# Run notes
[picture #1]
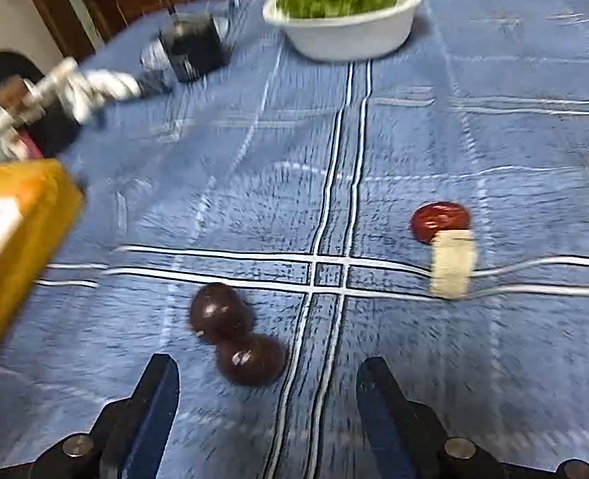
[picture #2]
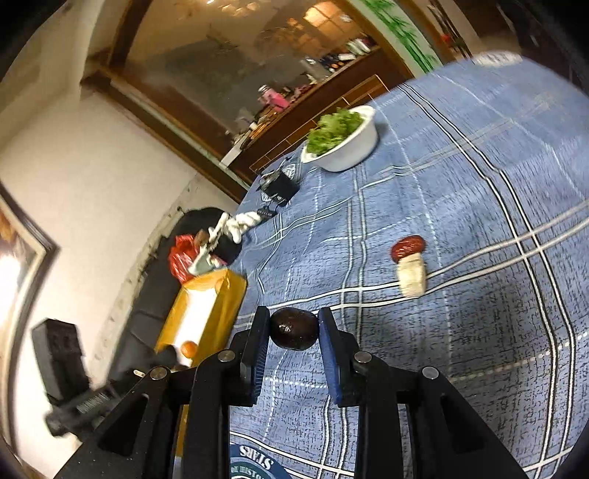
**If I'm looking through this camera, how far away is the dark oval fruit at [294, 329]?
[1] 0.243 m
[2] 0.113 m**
[2] 0.113 m

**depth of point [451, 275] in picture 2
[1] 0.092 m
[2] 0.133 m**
[2] 0.133 m

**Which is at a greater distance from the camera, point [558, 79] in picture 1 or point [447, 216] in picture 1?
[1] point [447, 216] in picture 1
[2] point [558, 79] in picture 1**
[2] point [558, 79] in picture 1

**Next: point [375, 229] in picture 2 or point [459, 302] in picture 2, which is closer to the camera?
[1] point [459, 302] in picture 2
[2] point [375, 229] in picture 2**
[1] point [459, 302] in picture 2

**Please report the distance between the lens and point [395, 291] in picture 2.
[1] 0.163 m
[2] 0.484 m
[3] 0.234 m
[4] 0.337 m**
[1] 0.163 m

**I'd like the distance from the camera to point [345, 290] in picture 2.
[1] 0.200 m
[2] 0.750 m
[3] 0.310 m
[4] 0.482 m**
[1] 0.200 m

